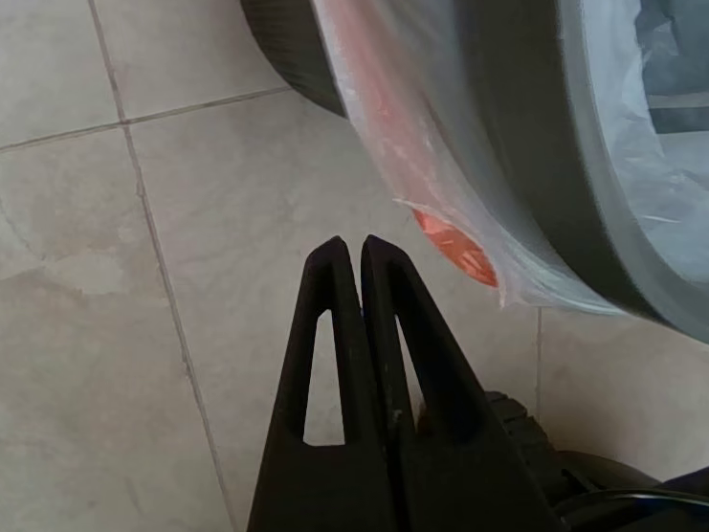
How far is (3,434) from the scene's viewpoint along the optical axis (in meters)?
0.39

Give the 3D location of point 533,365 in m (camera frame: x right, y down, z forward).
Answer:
(0.164, 0.093, 0.594)

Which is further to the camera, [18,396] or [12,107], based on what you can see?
[18,396]

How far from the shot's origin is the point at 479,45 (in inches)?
4.85

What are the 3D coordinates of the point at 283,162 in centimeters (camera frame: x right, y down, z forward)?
(-4.9, -6.9, 41.6)

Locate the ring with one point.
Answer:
[443, 238]

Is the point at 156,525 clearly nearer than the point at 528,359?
Yes

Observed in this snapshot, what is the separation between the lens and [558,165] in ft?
0.41

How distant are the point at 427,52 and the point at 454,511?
0.312 ft

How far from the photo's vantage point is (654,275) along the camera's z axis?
14.7 cm

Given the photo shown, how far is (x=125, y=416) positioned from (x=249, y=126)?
219 millimetres

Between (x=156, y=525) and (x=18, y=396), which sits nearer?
(x=18, y=396)

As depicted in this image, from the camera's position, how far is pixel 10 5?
1.062ft

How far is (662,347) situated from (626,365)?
4.5cm

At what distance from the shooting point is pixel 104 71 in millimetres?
353

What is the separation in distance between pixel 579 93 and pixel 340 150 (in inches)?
12.80

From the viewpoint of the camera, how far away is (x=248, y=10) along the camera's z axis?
1.209 feet

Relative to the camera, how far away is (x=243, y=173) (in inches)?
15.99
